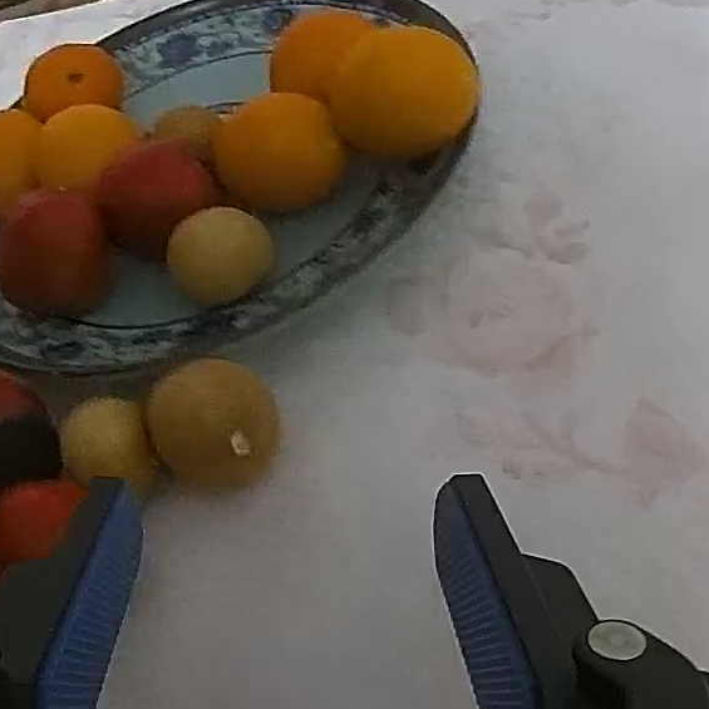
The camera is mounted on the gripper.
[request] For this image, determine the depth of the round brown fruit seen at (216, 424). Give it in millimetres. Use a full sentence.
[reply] The camera is separated from the round brown fruit seen at (216, 424) by 154 mm.
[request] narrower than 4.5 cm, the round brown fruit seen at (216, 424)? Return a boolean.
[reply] true
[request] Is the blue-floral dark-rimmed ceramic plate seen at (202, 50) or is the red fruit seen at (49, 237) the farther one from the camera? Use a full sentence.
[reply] Between the blue-floral dark-rimmed ceramic plate seen at (202, 50) and the red fruit seen at (49, 237), the one lying at greater depth is the blue-floral dark-rimmed ceramic plate.
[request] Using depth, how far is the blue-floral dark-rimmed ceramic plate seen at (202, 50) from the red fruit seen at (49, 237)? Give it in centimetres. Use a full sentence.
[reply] In the real scene, the blue-floral dark-rimmed ceramic plate seen at (202, 50) and the red fruit seen at (49, 237) are separated by 12.3 cm, point to point.
